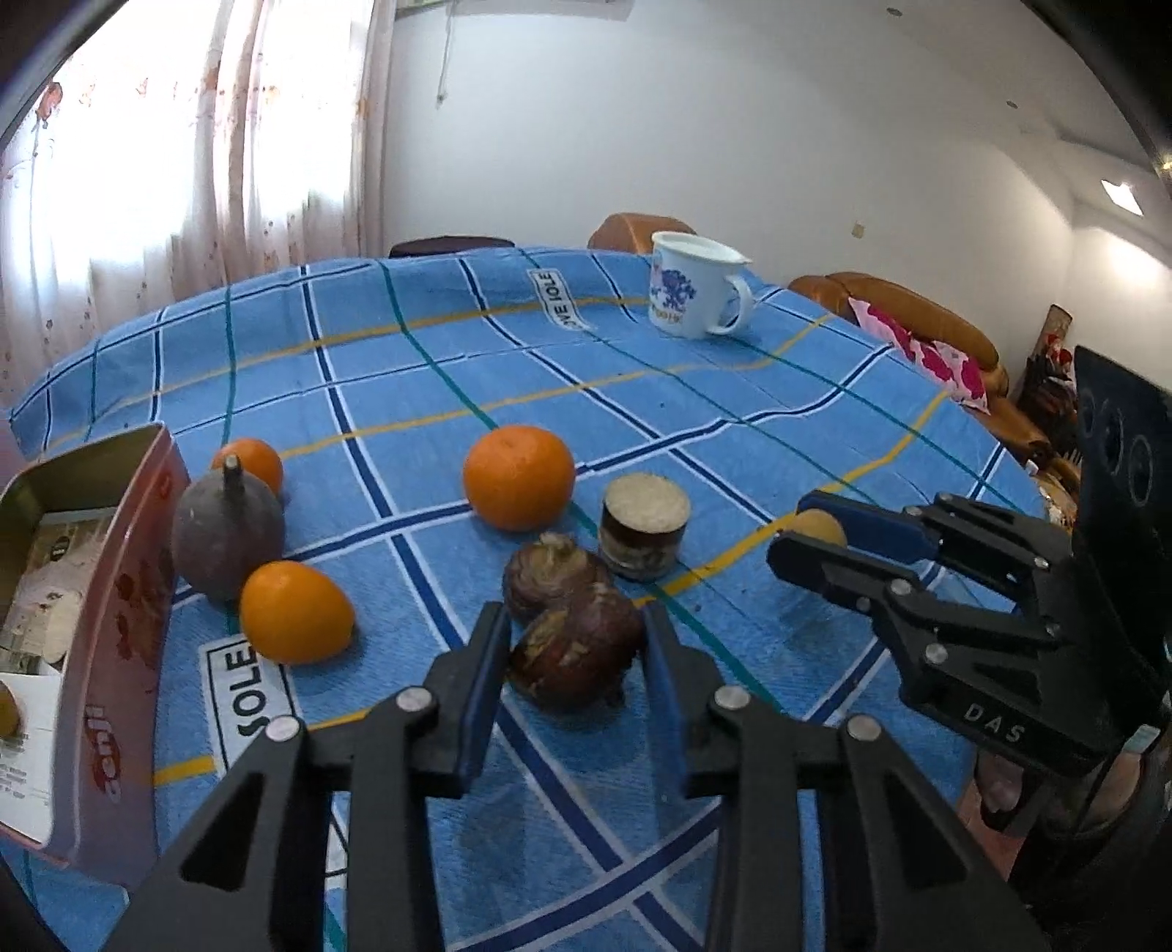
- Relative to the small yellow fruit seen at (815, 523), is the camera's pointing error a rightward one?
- No.
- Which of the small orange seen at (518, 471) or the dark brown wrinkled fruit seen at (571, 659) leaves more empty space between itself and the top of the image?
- The dark brown wrinkled fruit.
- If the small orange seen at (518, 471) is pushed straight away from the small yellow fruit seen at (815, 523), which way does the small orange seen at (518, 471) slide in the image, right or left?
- Left.
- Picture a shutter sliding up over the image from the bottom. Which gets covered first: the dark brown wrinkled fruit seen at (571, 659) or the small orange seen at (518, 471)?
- The dark brown wrinkled fruit.
